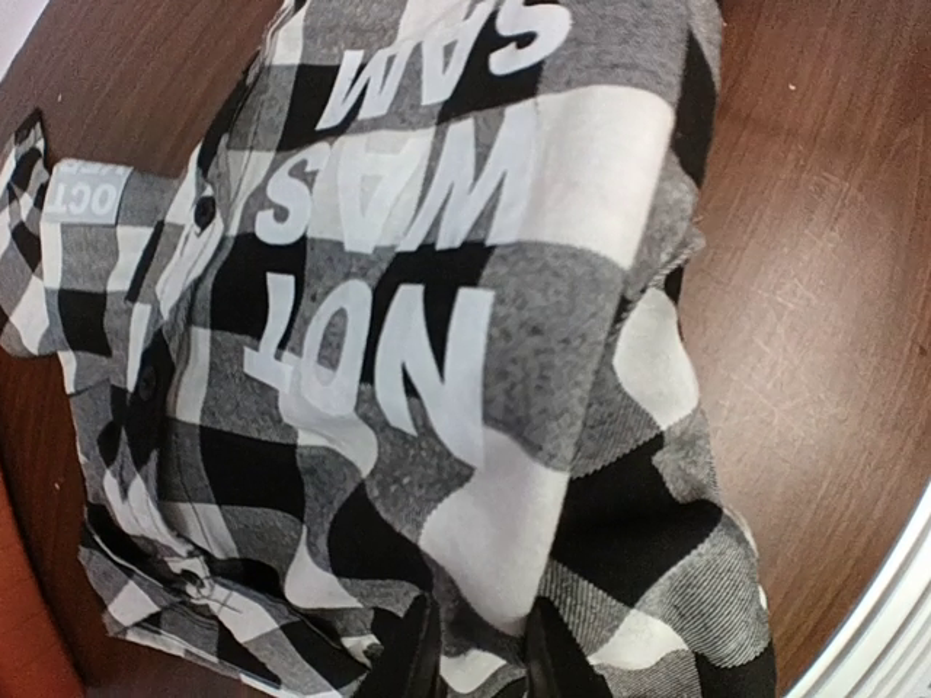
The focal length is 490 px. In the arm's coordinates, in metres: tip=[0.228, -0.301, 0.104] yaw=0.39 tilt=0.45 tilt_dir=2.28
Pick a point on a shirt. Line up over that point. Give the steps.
Shirt: pixel (376, 364)
Where the gripper would land: (483, 617)
Gap right in the image ≈ -0.028 m
Gap up in the image ≈ 0.053 m
Image right, in the arm's axes = (cos(yaw), sin(yaw)) = (cos(0.39), sin(0.39)) = (0.925, 0.380)
Image up, in the arm's axes = (-sin(yaw), cos(yaw)) = (-0.380, 0.925)
Move = gap right × image right + gap up × image up = -0.028 × (0.925, 0.380) + 0.053 × (-0.380, 0.925) = (-0.046, 0.038) m
New position = tip + move = (0.228, -0.301) + (-0.046, 0.038) = (0.182, -0.263) m
Length of the move = √((-0.046)² + 0.038²) = 0.060 m
Lined up before moving (within 0.02 m)? 0.060 ≥ 0.02, so no
